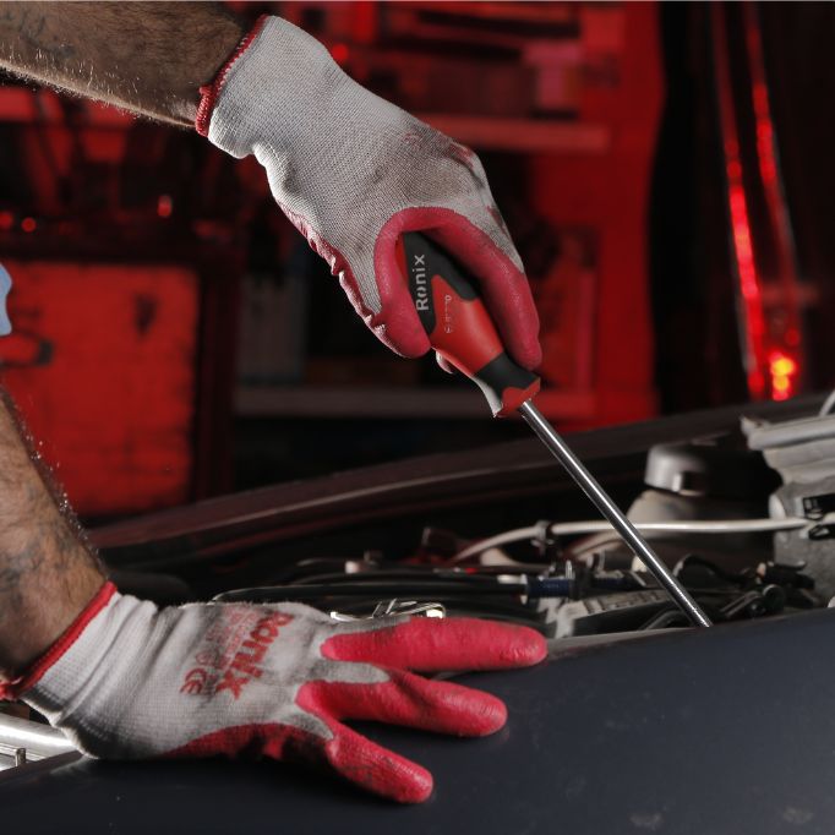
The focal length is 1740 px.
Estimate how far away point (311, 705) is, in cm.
63.3
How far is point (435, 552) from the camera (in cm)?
102.1
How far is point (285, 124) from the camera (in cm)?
80.1
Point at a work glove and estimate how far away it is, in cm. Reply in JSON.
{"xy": [365, 184], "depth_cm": 79.2}
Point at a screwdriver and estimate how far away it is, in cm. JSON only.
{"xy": [508, 380], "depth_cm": 80.0}
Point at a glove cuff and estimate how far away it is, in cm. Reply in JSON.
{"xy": [222, 78], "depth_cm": 80.4}
